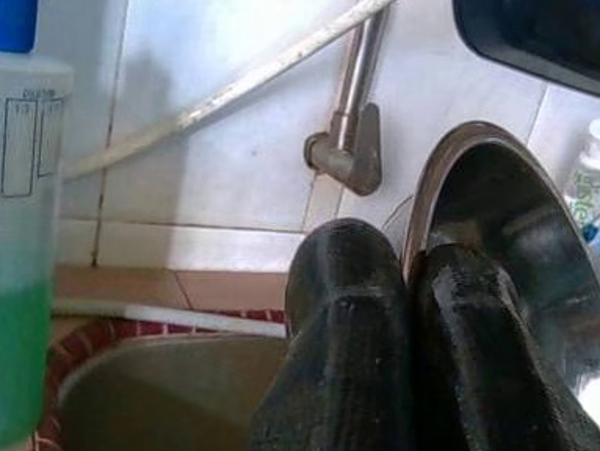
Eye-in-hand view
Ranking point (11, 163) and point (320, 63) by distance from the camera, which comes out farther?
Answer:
Point (320, 63)
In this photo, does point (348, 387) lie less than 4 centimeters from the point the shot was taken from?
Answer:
No
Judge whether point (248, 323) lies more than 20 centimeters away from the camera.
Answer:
Yes
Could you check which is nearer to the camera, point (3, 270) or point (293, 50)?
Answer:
Point (3, 270)
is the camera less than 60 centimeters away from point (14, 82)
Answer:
Yes
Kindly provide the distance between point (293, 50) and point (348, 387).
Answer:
37.6 centimeters
